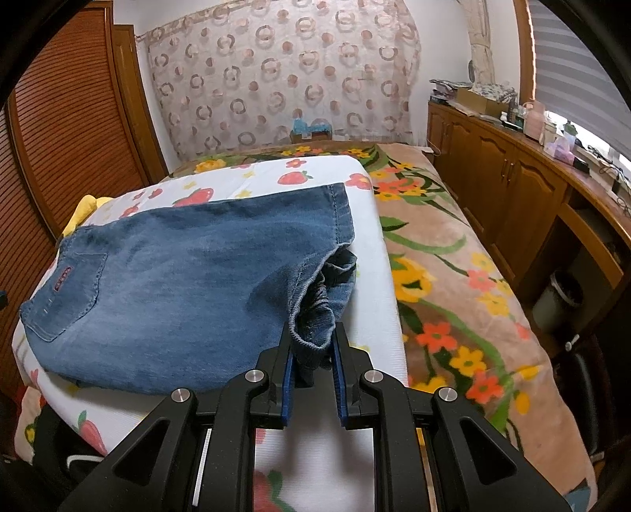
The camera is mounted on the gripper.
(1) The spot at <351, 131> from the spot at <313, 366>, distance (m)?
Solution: 2.10 metres
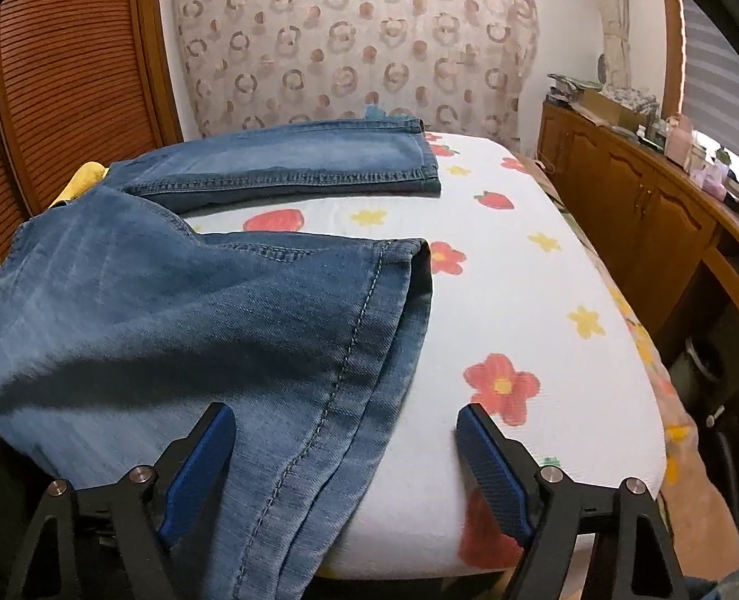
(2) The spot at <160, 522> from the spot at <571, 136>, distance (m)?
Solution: 2.03 metres
